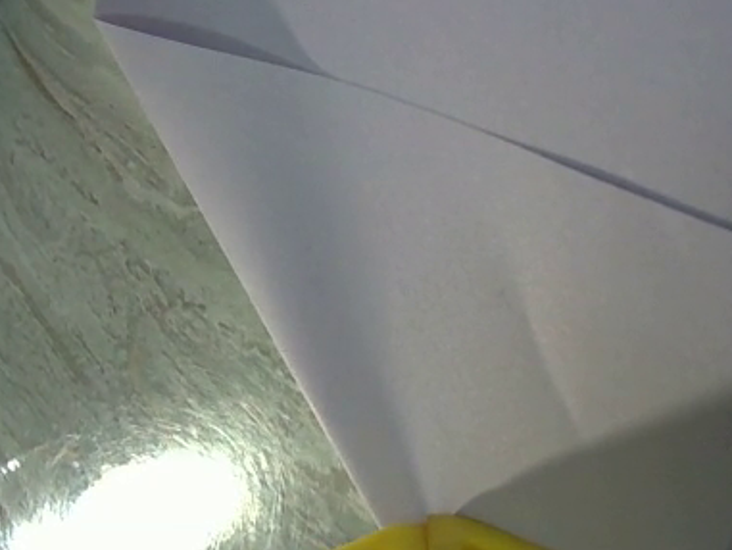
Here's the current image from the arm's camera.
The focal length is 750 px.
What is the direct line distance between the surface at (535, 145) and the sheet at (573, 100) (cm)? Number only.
0.6

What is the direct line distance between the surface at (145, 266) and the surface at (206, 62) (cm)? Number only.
4.3

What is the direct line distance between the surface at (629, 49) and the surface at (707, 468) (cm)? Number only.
3.7

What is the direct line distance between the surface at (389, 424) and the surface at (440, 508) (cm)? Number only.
1.2

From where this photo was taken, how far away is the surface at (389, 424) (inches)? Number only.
3.7

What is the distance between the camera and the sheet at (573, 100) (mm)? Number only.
63

